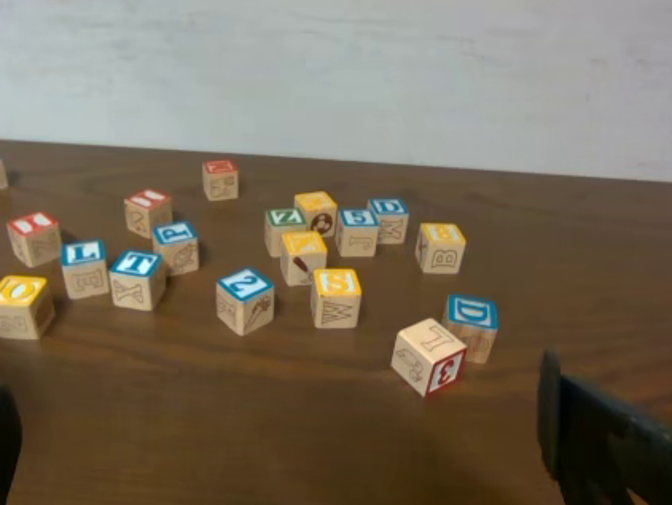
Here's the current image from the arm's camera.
<question>If the block located at [427, 360] and the cube located at [19, 301] exchange spots in this image, where does the cube located at [19, 301] sit relative to the block located at [427, 360], left or right?</question>
<answer>Right</answer>
<question>Would a sideways shift to the camera's left take the gripper toward or away from the block located at [427, 360]?</question>
<answer>Away from</answer>
<question>When adding a border on one side to centre the cube located at [19, 301], which side gets the border, left or right?</question>
<answer>Left</answer>
